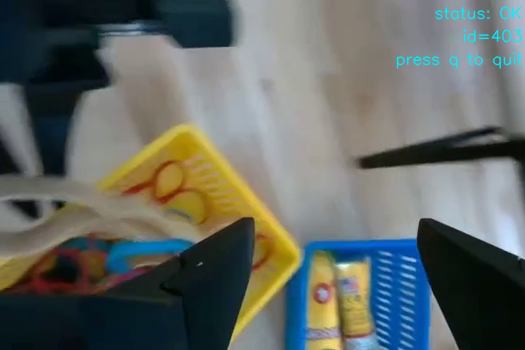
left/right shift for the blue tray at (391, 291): 6.2 centimeters to the right
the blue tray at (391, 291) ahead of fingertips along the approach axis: 12.5 centimeters
